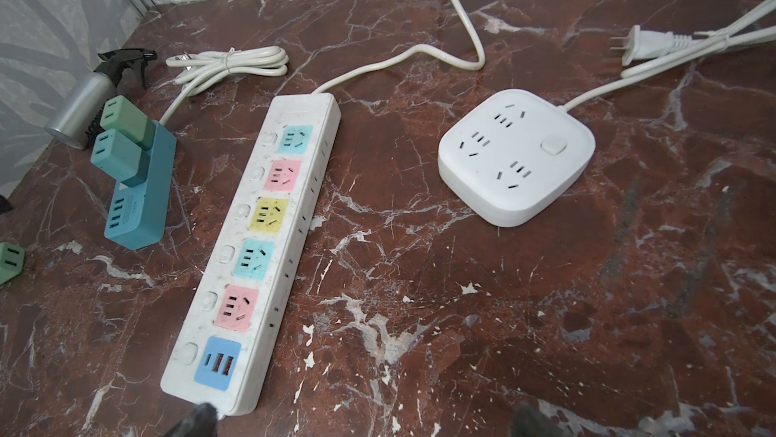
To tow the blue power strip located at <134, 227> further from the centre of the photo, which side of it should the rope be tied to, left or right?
Left
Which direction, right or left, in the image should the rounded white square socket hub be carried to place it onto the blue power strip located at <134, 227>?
Left
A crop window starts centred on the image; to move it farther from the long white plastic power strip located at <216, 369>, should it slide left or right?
Right
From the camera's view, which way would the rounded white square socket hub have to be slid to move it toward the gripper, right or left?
Left
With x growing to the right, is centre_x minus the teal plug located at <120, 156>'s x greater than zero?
Yes
